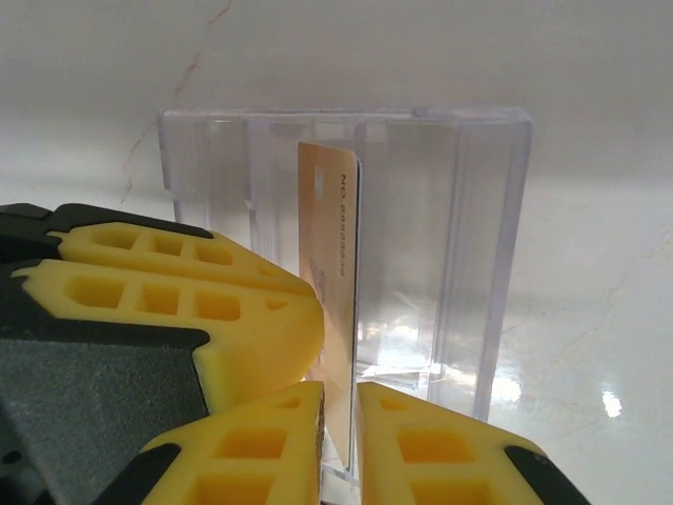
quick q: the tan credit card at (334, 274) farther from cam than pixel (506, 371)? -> Nope.
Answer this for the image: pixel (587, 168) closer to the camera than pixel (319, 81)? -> Yep.
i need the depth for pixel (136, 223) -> ~11.1 centimetres.
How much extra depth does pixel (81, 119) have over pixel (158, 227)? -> ~7.5 centimetres.
